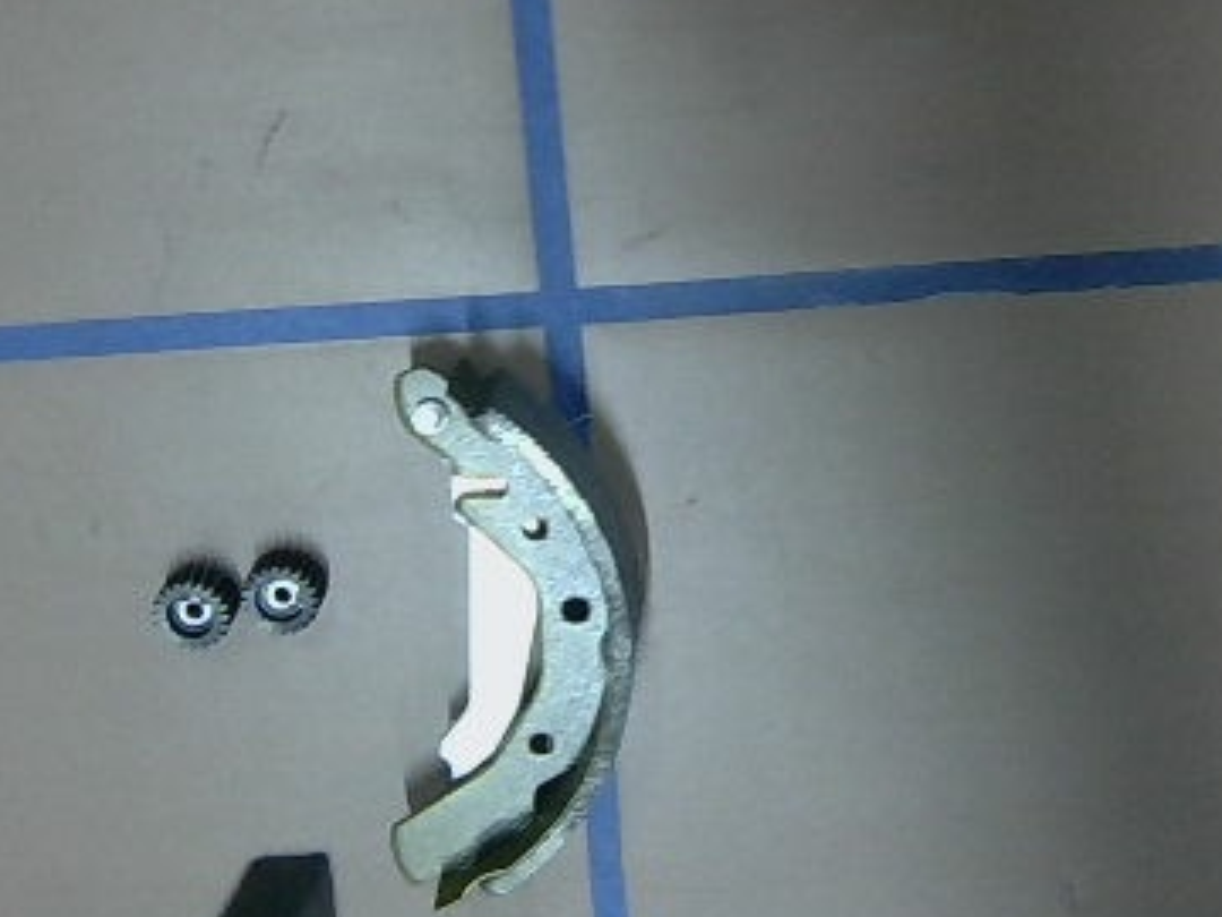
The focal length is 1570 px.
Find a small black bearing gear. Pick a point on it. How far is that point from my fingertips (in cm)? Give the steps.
Where the fingertips would meet: pixel (806, 880), depth: about 16.0 cm
Small black bearing gear: pixel (195, 606), depth: about 45.9 cm
Ahead = object depth - fingertip depth = 45.9 - 16.0 = 29.9 cm
Right of the fingertips: about -15.5 cm
Down from the fingertips: about 2.7 cm
Total distance = sqrt(ahead^2 + right^2 + down^2) = sqrt(29.9^2 + (-15.5)^2 + 2.7^2) = 33.8 cm
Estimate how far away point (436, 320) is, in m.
0.447
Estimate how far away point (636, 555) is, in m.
0.464
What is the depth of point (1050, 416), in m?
0.453
